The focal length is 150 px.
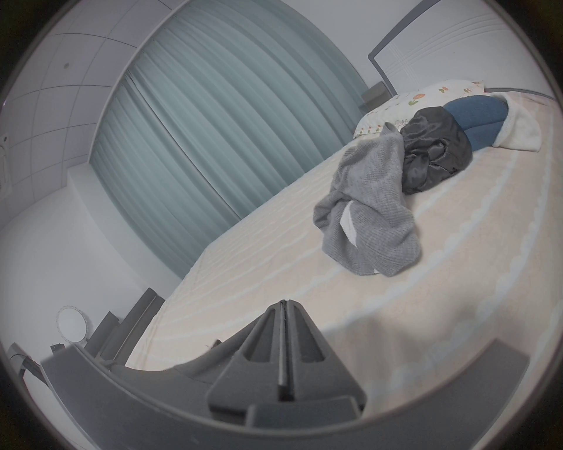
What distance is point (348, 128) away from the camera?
108.5 cm

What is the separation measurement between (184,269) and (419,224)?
8.326 feet

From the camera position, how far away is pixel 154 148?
4.021ft

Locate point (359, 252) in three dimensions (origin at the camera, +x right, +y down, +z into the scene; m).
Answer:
(0.099, 0.035, 0.179)

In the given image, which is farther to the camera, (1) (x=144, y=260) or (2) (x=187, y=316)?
(1) (x=144, y=260)

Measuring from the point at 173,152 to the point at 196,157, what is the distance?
0.292m

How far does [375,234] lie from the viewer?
145mm

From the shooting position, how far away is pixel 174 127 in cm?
114.6

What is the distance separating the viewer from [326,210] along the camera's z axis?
28.6 cm

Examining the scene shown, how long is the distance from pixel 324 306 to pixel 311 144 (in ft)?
4.196

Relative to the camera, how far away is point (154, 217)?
1.604 meters

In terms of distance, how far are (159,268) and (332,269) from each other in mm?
2600

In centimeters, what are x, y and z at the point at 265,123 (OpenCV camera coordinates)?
(-13.0, -85.2, 112.3)

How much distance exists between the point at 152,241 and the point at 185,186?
44.51 inches

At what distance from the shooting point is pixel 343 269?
7.88 inches

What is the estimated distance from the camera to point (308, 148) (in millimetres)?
1186

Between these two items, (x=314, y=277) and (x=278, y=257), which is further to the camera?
(x=278, y=257)

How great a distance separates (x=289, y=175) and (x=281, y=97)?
676 millimetres

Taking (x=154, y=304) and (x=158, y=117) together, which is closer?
(x=158, y=117)

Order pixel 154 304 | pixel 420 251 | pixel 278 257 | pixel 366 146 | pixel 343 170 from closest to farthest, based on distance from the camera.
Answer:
pixel 420 251, pixel 366 146, pixel 343 170, pixel 278 257, pixel 154 304

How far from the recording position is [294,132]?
113.9 cm

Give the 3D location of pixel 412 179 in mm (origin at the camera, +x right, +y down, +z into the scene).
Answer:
(210, -73, 190)

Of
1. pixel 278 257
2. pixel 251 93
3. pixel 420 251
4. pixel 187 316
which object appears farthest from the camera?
pixel 251 93
